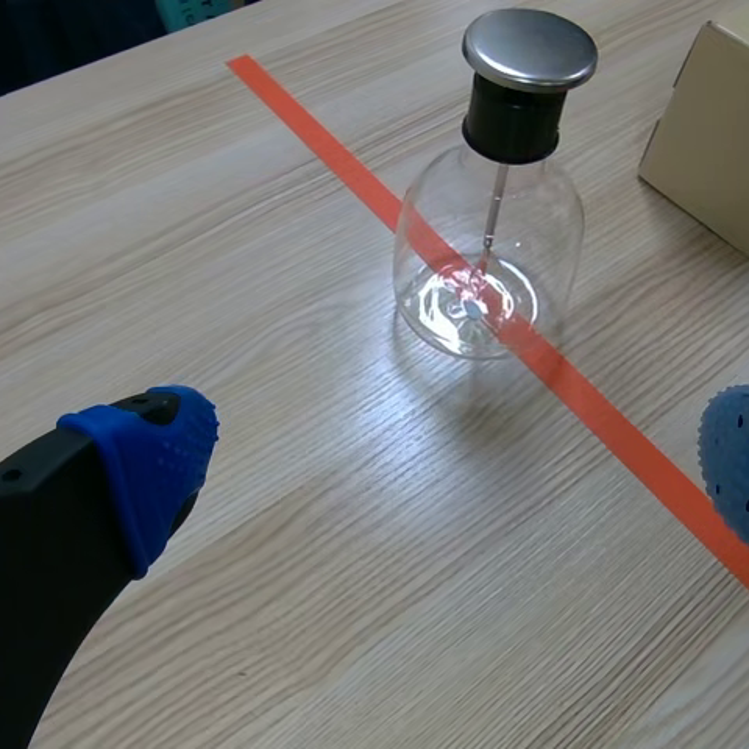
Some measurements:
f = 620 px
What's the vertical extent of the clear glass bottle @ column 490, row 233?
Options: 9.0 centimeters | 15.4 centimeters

15.4 centimeters

